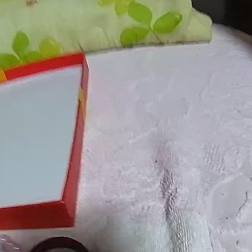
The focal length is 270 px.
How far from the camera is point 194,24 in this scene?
45.7 centimetres

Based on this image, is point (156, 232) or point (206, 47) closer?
point (156, 232)

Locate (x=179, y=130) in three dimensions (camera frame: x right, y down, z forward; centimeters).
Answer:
(5.5, 0.3, 27.6)

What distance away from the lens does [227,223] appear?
7.28 inches

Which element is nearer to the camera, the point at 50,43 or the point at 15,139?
the point at 15,139

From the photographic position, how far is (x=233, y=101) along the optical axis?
1.038 feet

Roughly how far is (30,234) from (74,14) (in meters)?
0.371

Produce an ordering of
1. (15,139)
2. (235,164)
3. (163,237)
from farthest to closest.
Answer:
(15,139), (235,164), (163,237)

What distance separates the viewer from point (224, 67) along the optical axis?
0.393 m

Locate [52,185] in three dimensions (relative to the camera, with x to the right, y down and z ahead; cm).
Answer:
(-6.2, 5.0, 22.2)

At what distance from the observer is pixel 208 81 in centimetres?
35.8

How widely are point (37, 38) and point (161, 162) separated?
12.61 inches

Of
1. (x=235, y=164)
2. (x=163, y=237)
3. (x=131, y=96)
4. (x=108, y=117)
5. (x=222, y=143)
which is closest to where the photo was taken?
(x=163, y=237)

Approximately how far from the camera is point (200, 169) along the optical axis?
230 mm

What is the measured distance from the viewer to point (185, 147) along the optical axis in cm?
25.5

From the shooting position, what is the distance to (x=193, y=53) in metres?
0.438

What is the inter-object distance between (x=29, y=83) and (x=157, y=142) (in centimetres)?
22.3

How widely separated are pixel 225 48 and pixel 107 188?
1.209ft

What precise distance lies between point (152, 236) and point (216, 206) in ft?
0.190

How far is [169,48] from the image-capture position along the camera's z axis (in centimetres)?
46.0

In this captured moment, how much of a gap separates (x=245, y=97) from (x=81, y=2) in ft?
0.983

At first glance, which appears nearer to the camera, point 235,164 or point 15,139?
point 235,164

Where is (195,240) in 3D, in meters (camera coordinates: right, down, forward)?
(0.051, 0.075, 0.173)
